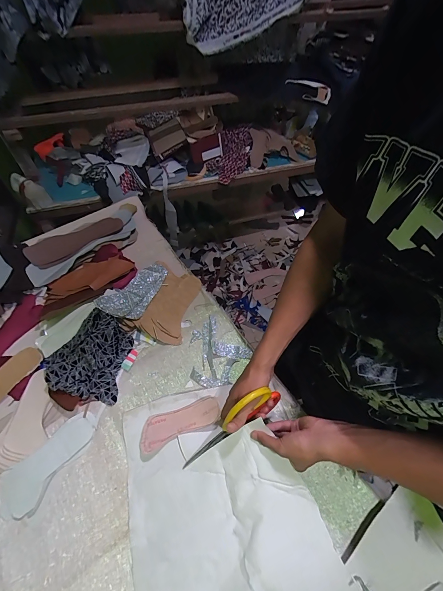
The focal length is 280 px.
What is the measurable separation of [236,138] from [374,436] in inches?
48.14

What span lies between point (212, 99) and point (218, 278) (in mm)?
881

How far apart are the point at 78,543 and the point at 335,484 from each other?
1.473 feet

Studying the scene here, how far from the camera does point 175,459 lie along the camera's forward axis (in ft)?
1.74

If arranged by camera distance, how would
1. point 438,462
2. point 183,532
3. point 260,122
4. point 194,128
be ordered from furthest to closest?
point 260,122, point 194,128, point 183,532, point 438,462

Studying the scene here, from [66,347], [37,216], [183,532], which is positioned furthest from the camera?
[37,216]

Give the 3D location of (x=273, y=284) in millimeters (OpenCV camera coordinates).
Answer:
(304, -64, 1660)

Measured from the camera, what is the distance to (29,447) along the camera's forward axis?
1.734ft

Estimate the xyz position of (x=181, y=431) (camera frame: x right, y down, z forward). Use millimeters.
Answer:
(-77, 262, 545)

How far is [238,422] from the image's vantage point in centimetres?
46.3

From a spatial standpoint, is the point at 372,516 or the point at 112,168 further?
the point at 112,168

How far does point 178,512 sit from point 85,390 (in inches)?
11.15

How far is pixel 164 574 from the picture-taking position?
445 millimetres

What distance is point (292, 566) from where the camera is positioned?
0.44m

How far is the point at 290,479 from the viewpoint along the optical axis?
1.545 ft

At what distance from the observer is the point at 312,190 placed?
1.51 meters

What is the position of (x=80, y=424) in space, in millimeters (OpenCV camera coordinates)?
(-278, 253, 557)

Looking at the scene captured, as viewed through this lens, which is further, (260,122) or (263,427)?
(260,122)

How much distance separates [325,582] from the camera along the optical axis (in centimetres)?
43.3

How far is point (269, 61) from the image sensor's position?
116.7 centimetres

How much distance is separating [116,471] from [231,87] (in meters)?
1.37

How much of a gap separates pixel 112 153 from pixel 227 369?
1.00 m

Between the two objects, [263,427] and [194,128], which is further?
[194,128]
